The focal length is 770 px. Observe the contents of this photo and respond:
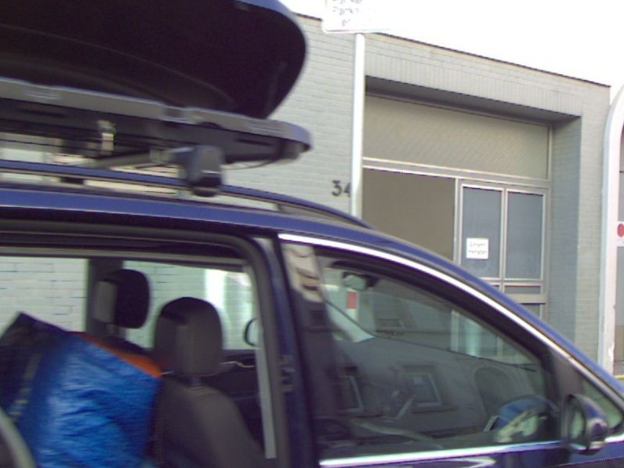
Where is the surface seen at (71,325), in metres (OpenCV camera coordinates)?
(-0.94, 0.35, 2.99)

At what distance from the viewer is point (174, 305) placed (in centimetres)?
210

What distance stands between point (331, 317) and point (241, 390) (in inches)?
21.7

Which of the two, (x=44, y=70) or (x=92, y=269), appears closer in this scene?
(x=92, y=269)

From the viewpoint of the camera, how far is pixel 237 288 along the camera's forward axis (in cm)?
189

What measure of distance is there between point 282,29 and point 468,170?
7.41 m

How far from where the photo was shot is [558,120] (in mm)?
8284

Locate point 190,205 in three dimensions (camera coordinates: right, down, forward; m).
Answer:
(-0.30, -0.07, 1.90)

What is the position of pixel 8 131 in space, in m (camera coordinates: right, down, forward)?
(-0.72, -0.23, 1.84)

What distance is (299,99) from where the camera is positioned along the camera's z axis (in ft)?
20.5

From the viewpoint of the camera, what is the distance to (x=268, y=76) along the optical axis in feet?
8.53

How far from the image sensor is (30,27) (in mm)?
2404

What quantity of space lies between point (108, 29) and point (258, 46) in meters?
0.50

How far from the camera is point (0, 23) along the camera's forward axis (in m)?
2.39

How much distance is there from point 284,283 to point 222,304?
0.19 m

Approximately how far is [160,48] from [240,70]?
29 cm

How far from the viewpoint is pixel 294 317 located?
182 centimetres

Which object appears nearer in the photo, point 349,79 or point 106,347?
point 106,347

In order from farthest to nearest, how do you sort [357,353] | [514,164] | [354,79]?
1. [514,164]
2. [354,79]
3. [357,353]

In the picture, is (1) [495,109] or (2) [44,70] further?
(1) [495,109]

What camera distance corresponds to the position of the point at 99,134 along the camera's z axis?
6.32ft

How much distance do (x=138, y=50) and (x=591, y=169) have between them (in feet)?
21.7

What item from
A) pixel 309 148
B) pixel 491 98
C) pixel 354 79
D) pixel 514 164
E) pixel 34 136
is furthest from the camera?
pixel 514 164
